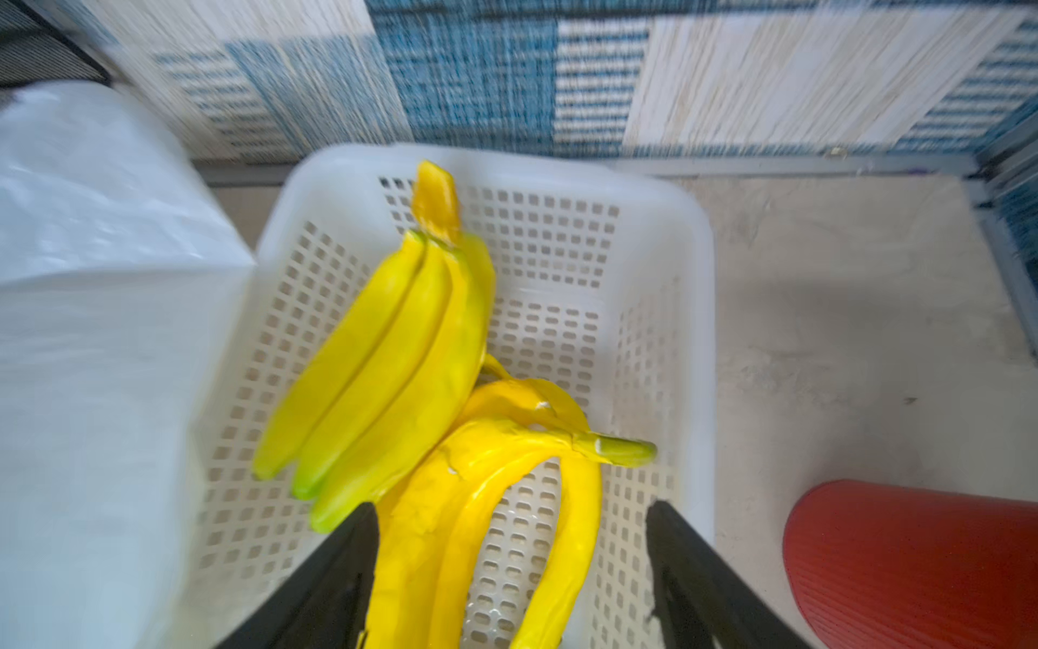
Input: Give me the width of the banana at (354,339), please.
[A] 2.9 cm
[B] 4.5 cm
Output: [A]
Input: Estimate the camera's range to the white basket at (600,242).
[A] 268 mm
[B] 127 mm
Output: [A]
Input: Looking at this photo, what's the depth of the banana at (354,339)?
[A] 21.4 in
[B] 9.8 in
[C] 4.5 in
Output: [B]
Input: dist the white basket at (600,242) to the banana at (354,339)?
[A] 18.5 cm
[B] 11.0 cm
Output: [A]
